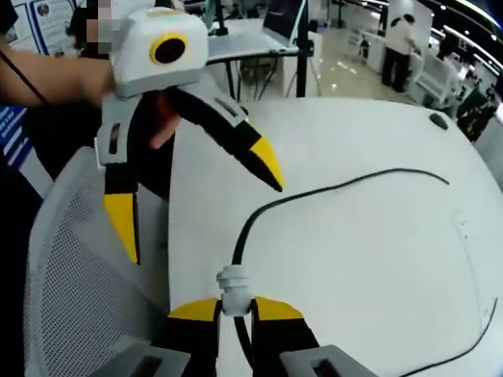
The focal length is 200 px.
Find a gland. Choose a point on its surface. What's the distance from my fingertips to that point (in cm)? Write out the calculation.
Where the fingertips would meet: pixel (234, 293), depth ~ 12.5 cm
Gland: pixel (236, 289), depth ~ 11.0 cm
Forward = object depth - fingertip depth = 11.0 - 12.5 = -1.5 cm
Right of the fingertips ~ 0.1 cm
Down from the fingertips ~ -1.0 cm
Distance = sqrt(forward**2 + right**2 + down**2) = sqrt((-1.5)**2 + 0.1**2 + (-1.0)**2) = 1.8 cm
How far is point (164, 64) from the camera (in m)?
0.117
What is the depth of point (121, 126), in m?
0.129
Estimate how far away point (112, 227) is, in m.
0.253
